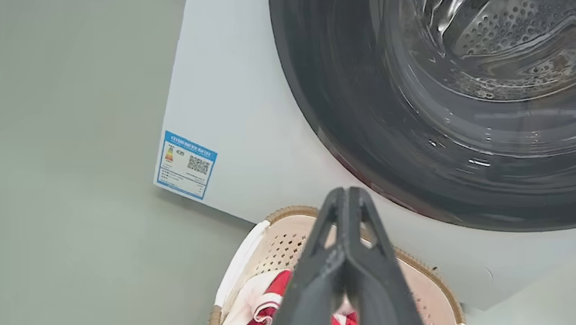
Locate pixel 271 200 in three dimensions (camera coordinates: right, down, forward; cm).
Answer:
(-2.2, 5.4, 54.2)

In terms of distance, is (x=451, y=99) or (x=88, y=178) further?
(x=88, y=178)

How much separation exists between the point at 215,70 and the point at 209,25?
4.8cm

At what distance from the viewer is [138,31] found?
0.844m

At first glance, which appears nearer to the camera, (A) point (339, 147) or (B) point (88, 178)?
(A) point (339, 147)

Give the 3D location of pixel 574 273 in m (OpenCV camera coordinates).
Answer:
(0.761, 0.294, 0.888)

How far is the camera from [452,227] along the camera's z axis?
497mm

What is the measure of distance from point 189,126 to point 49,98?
314mm

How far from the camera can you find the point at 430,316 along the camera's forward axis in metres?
0.493

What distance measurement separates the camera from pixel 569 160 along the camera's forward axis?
383 mm

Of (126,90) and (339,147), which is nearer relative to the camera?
(339,147)

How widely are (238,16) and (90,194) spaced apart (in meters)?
0.359

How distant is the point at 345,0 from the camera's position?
1.079ft

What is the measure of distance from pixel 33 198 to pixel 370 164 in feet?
1.483

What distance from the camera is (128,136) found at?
2.184 ft

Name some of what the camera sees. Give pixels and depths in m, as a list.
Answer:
- basket (276, 247): 0.510 m

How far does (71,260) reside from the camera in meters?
0.510

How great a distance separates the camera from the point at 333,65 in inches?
14.27
